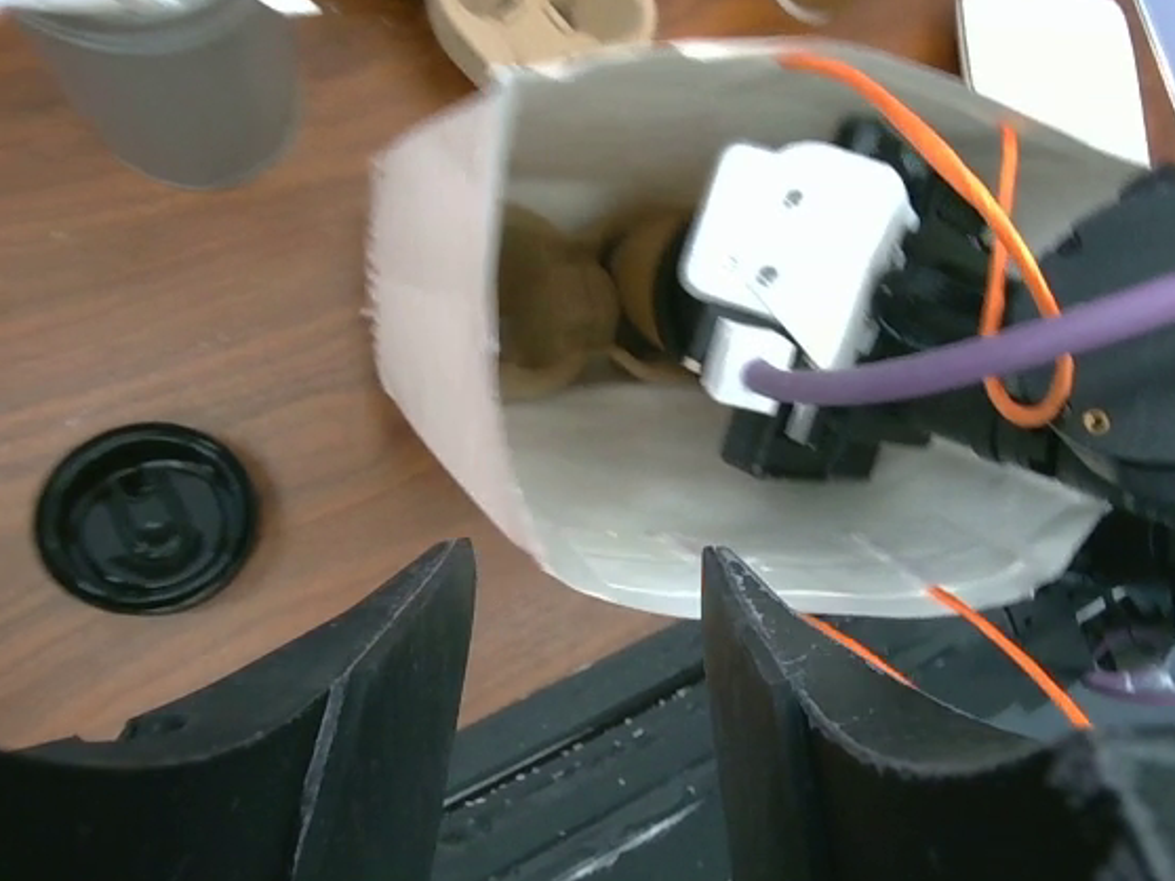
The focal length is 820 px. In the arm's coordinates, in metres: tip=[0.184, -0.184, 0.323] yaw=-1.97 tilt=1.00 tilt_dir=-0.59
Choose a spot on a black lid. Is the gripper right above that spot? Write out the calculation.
Black lid: pixel (146, 515)
Going straight down, the gripper lands at: (441, 544)
Error right in the picture ≈ -0.139 m
Error up in the picture ≈ 0.013 m
Picture right, in the arm's axes = (cos(yaw), sin(yaw)) = (cos(-1.97), sin(-1.97)) = (-0.389, -0.921)
Picture up, in the arm's axes = (-sin(yaw), cos(yaw)) = (0.921, -0.389)
Move = error right * picture right + error up * picture up = -0.139 * (-0.389, -0.921) + 0.013 * (0.921, -0.389) = (0.066, 0.123) m
Goal = tip + move = (0.184, -0.184) + (0.066, 0.123) = (0.250, -0.061) m
Distance to move = sqrt(0.066^2 + 0.123^2) = 0.140 m
Lined up (within 0.02 m)? 0.140 >= 0.02, so no
